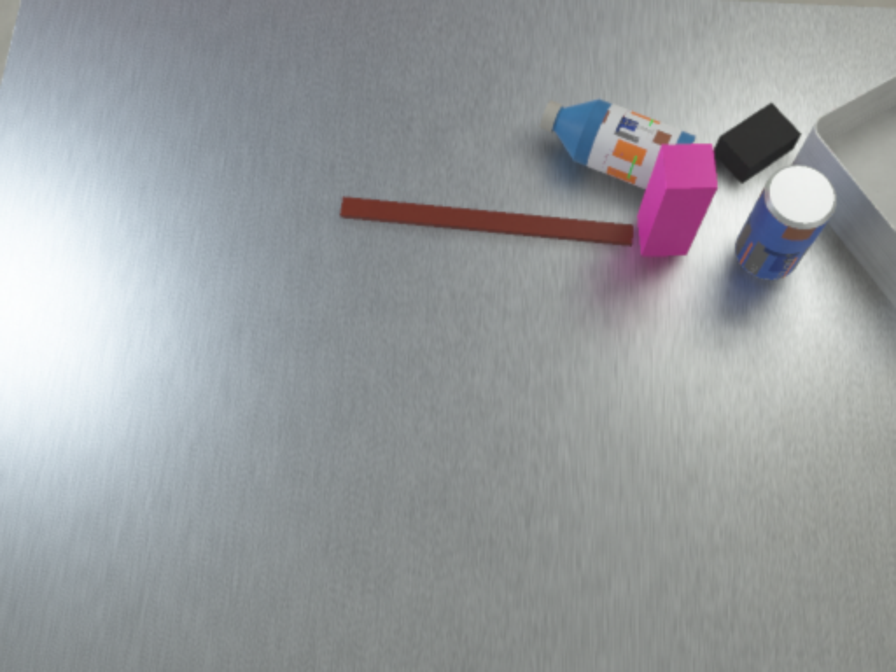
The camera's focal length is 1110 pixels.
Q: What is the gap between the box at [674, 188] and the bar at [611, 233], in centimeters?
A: 0.6
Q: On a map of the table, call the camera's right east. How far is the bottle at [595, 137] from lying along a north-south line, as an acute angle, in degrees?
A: 65
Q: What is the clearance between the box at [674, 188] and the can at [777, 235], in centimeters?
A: 4.8
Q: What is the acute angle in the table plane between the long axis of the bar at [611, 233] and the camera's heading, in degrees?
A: 83
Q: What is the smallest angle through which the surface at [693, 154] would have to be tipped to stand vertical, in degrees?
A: 90
